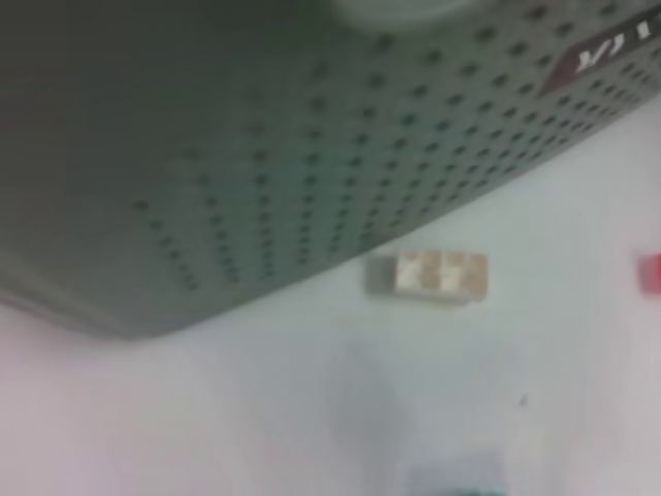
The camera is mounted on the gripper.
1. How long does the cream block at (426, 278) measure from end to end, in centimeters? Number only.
3
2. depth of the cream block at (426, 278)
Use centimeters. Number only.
22
